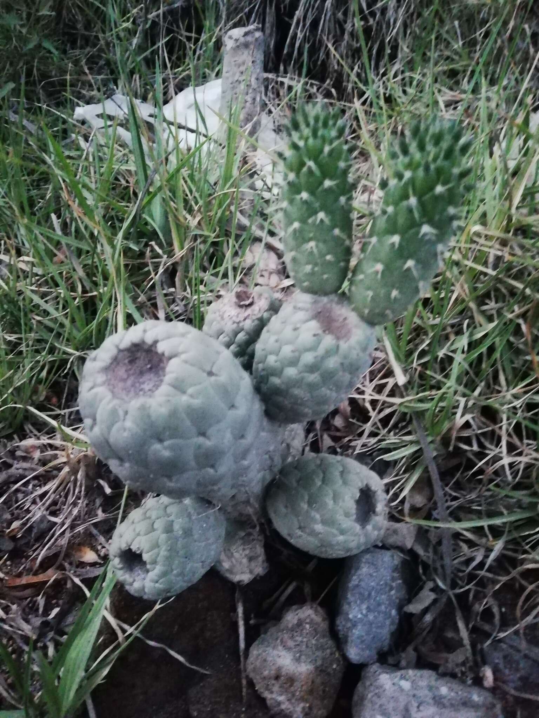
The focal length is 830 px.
In the real world, how long is the rounded cactus segment at <412, 221>?
(a) 10.5 centimeters
(b) 2.3 centimeters
(c) 1.1 centimeters
(d) 4.9 centimeters
Answer: (a)
Would the cactus segment with dark hole at <175, 413> go between two walls 17 centimeters apart?
(a) Yes
(b) No
Answer: (a)
If I'm looking through this camera, how far away is the cactus segment with dark hole at <175, 413>?
(a) 26.5 centimeters
(b) 38.7 centimeters
(c) 18.2 centimeters
Answer: (b)
Whats the length of the cactus plant at <294, 377>
(a) 16.5 centimeters
(b) 9.4 centimeters
(c) 28.9 centimeters
Answer: (c)
Can you tell how far the cactus plant at <294, 377> is from the camera?
(a) 79.2 centimeters
(b) 24.1 centimeters
(c) 43.7 centimeters
Answer: (c)
Measure the rounded cactus segment at <412, 221> to the cactus segment with dark hole at <175, 413>, straight line.
(a) 6.2 centimeters
(b) 14.6 centimeters
(c) 9.5 centimeters
(d) 4.0 centimeters
Answer: (b)
